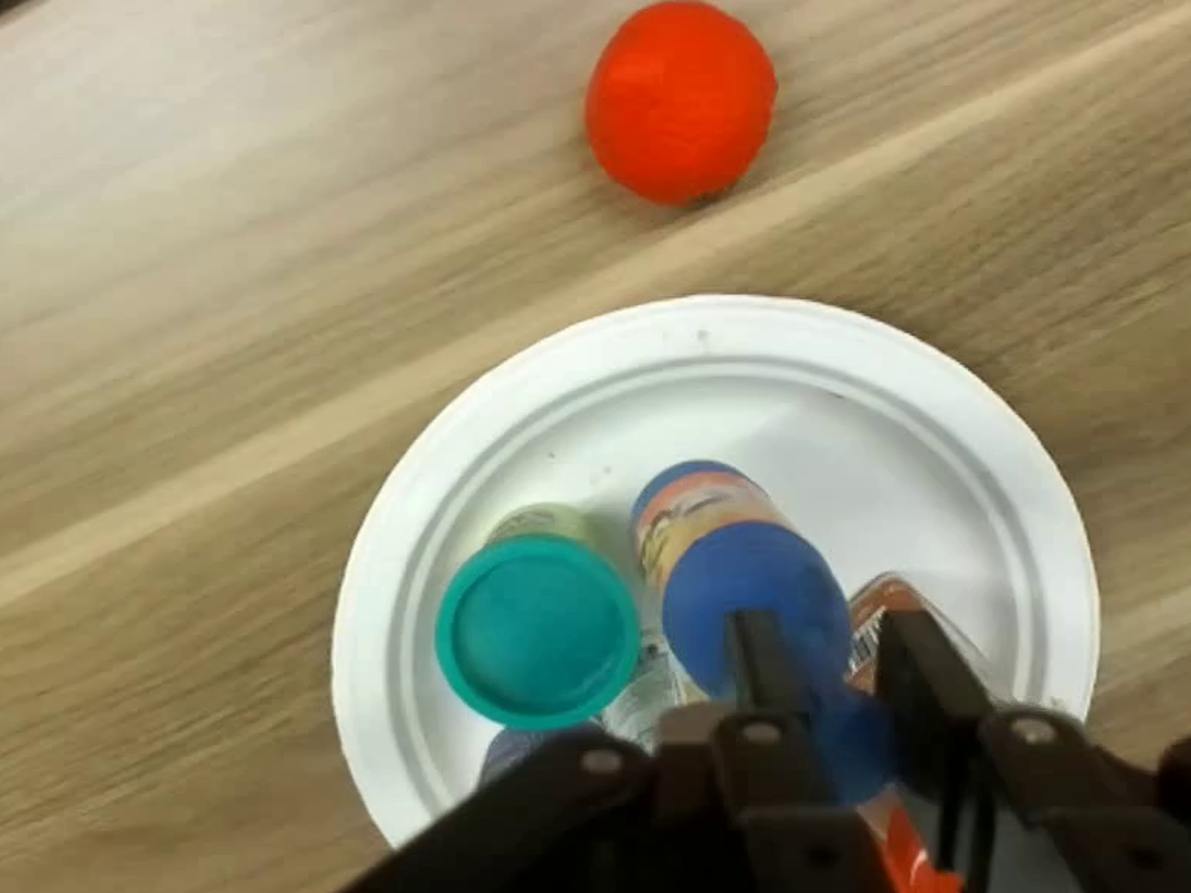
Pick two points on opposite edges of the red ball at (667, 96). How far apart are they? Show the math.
Physical size ≈ 4.3 cm
Endpoints: (600, 57), (760, 150)
Size in pixels = √((760 - 600)² + (150 - 57)²) = 185 px
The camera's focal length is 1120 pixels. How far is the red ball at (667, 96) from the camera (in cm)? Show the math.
Distance = focal length · physical size / size in pixels = 1120 · 4.3 / 185 = 26.0 cm
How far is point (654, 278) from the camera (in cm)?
30.5
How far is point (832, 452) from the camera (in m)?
0.321
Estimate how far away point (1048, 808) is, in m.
0.111
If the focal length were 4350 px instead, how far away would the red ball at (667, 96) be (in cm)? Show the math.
Distance = focal length · physical size / size in pixels = 4350 · 4.3 / 185 = 101.1 cm
